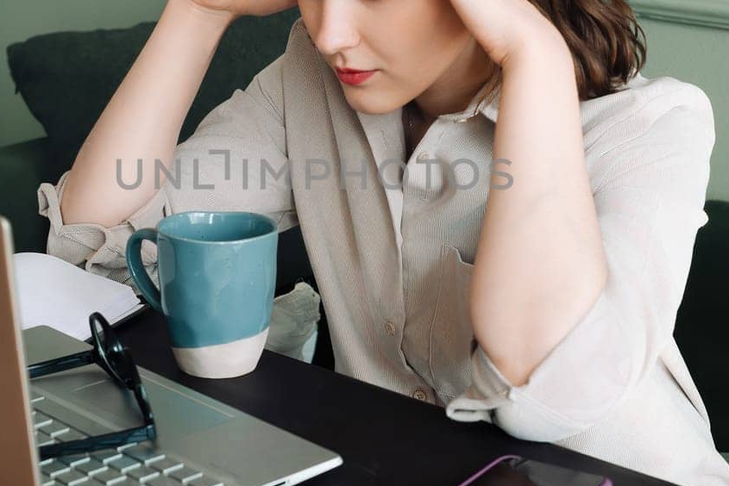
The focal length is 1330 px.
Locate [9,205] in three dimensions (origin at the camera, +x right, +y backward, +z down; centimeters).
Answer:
(-54, -201, -6)

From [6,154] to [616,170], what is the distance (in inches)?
48.4

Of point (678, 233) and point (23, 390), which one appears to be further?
point (678, 233)

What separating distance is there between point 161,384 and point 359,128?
0.45 m

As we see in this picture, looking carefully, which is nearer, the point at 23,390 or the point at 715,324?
the point at 23,390

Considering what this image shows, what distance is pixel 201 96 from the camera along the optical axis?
1960 mm

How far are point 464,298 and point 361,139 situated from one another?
223 mm

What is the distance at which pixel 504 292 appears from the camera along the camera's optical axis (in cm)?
101

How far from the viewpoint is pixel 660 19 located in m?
1.87

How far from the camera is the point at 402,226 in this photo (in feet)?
4.27

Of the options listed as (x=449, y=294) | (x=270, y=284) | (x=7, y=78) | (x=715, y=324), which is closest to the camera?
(x=270, y=284)

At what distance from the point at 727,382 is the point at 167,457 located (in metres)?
0.98

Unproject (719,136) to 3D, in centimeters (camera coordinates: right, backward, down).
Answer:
(49, -187, -15)

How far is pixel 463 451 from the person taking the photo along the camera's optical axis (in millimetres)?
926

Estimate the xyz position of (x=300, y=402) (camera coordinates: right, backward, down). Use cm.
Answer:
(-5, -100, 12)

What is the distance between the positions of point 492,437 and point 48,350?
0.36 meters

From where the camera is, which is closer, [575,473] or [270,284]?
[575,473]

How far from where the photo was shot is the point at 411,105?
4.54 ft

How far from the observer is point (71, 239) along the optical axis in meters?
1.33

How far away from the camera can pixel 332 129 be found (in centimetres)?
140

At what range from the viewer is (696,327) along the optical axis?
1.69 m

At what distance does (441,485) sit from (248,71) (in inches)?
46.8

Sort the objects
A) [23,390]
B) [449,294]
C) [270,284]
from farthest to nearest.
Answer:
[449,294], [270,284], [23,390]
